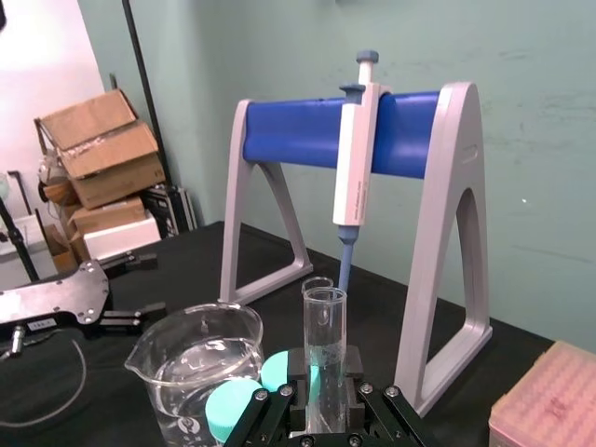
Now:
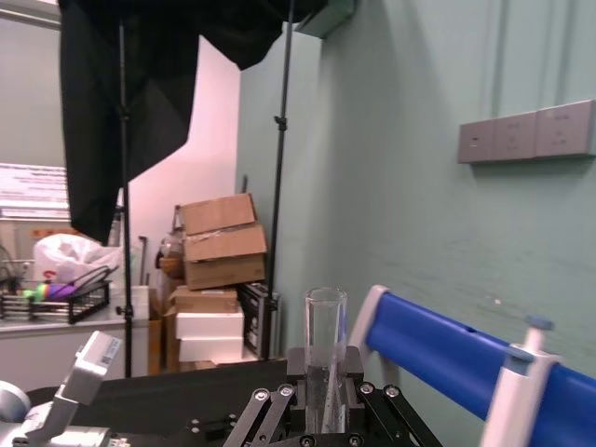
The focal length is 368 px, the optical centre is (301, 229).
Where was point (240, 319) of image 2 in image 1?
[153, 224]
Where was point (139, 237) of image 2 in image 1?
[8, 172]
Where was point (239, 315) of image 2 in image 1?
[151, 220]
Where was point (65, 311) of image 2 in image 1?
out of view
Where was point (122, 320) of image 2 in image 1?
[12, 248]
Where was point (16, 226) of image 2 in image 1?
out of view
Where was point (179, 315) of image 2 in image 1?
[85, 236]
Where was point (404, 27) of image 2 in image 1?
out of view
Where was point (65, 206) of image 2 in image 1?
out of view
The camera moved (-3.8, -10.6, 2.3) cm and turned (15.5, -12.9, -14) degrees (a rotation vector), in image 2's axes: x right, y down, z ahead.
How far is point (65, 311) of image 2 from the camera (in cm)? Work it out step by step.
Match in image 1: out of view, so can't triangulate
Depth ≈ 115.3 cm
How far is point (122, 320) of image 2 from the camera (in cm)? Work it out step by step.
Match in image 1: (12, 248)
Lens distortion: small
With the camera's turn undone = (12, 248) rotated by (-15.5, 12.9, 14) degrees = (114, 286)
Disparity in y = 286 − 320 = -34 px
Pixels from centre = 286 − 229 = 57 px
Depth = (focal length × move down − pixels from centre × move ahead) / disparity = (368 × (-10.6) − 57 × 2.3) / (-34) = (-3900.8 − 131.1) / (-34) = -4031.9 / (-34) = 118.6 cm
